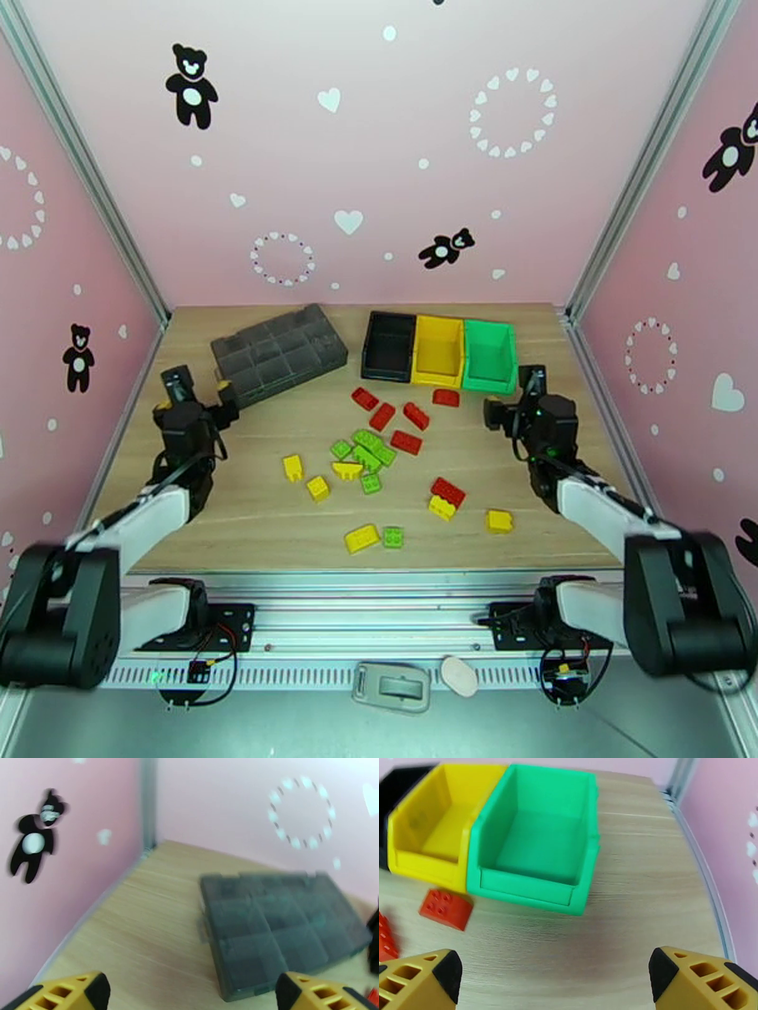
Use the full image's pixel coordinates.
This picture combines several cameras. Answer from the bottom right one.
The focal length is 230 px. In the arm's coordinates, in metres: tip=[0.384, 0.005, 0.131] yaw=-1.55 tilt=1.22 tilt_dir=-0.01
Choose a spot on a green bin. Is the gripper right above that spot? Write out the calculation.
Green bin: pixel (538, 841)
Where the gripper would land: (546, 993)
Gap right in the image ≈ -0.013 m
Gap up in the image ≈ 0.193 m
Image right, in the arm's axes = (cos(yaw), sin(yaw)) = (cos(-1.55), sin(-1.55)) = (0.021, -1.000)
Image up, in the arm's axes = (-sin(yaw), cos(yaw)) = (1.000, 0.021)
Move = gap right * image right + gap up * image up = -0.013 * (0.021, -1.000) + 0.193 * (1.000, 0.021) = (0.193, 0.017) m
New position = tip + move = (0.384, 0.005) + (0.193, 0.017) = (0.577, 0.022) m
Distance to move = sqrt(0.193^2 + 0.017^2) = 0.194 m
Lined up (within 0.02 m)? 0.194 >= 0.02, so no
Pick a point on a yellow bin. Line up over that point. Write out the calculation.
Yellow bin: pixel (437, 825)
Where the gripper would land: (546, 993)
Gap right in the image ≈ -0.173 m
Gap up in the image ≈ 0.222 m
Image right, in the arm's axes = (cos(yaw), sin(yaw)) = (cos(-1.55), sin(-1.55)) = (0.021, -1.000)
Image up, in the arm's axes = (-sin(yaw), cos(yaw)) = (1.000, 0.021)
Move = gap right * image right + gap up * image up = -0.173 * (0.021, -1.000) + 0.222 * (1.000, 0.021) = (0.218, 0.178) m
New position = tip + move = (0.384, 0.005) + (0.218, 0.178) = (0.602, 0.183) m
Distance to move = sqrt(0.218^2 + 0.178^2) = 0.281 m
Already lined up (within 0.02 m)? 0.281 >= 0.02, so no
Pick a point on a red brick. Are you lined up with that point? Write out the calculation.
Red brick: pixel (446, 908)
Where the gripper would land: (546, 993)
Gap right in the image ≈ -0.109 m
Gap up in the image ≈ 0.078 m
Image right, in the arm's axes = (cos(yaw), sin(yaw)) = (cos(-1.55), sin(-1.55)) = (0.021, -1.000)
Image up, in the arm's axes = (-sin(yaw), cos(yaw)) = (1.000, 0.021)
Move = gap right * image right + gap up * image up = -0.109 * (0.021, -1.000) + 0.078 * (1.000, 0.021) = (0.076, 0.111) m
New position = tip + move = (0.384, 0.005) + (0.076, 0.111) = (0.460, 0.116) m
Distance to move = sqrt(0.076^2 + 0.111^2) = 0.135 m
Lined up (within 0.02 m)? 0.135 >= 0.02, so no
